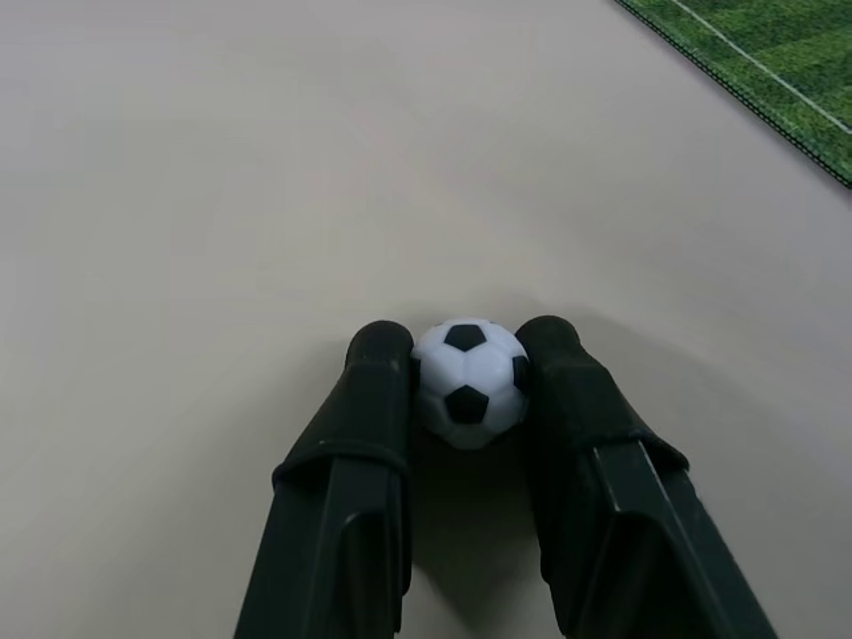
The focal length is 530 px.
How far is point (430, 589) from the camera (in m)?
0.077
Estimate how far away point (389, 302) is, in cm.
10.7
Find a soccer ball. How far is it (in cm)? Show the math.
Position in the image: (471, 365)
Edges: (470, 318), (470, 449)
Apparent span = 449 - 318 = 131 px
True span ~ 2.1 cm
Depth = focal length * true span / apparent span = 530 * 2.1 / 131 = 8.5 cm
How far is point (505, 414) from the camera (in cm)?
7.9
